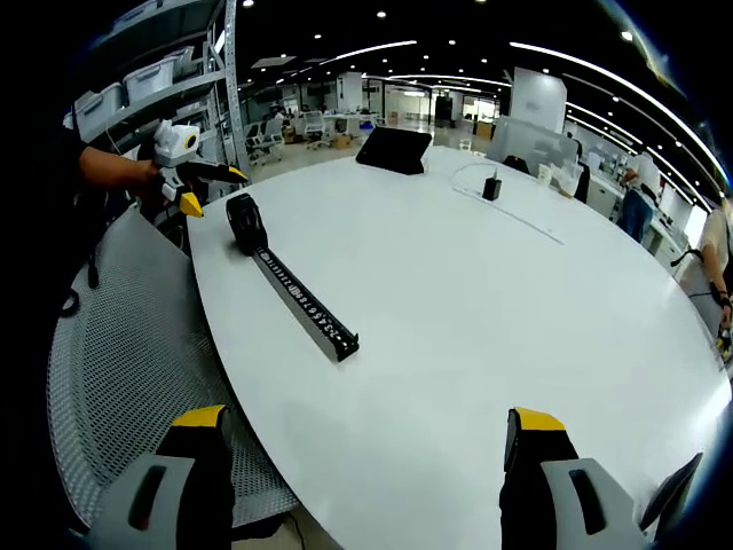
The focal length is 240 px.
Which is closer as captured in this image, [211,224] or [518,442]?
[518,442]

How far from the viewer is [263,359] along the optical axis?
214 mm

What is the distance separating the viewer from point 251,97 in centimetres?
353.5

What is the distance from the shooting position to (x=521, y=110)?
9.388ft

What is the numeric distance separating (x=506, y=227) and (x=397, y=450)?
0.409 m

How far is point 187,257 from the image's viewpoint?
1.192 feet

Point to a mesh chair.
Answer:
[138,355]

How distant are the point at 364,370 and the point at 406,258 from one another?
0.553 ft

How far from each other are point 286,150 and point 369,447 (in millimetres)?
4937

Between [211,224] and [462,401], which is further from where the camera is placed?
[211,224]

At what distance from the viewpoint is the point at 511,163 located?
0.818 m

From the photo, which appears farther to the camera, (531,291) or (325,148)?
(325,148)

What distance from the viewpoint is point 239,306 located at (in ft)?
0.861

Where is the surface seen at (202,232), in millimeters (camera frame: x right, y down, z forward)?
(-347, -121, 407)

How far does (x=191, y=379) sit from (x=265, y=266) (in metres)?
0.178

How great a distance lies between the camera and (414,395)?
190 millimetres

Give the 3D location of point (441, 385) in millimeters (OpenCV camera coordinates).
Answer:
(64, 84, 196)

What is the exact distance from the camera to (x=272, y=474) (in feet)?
0.449
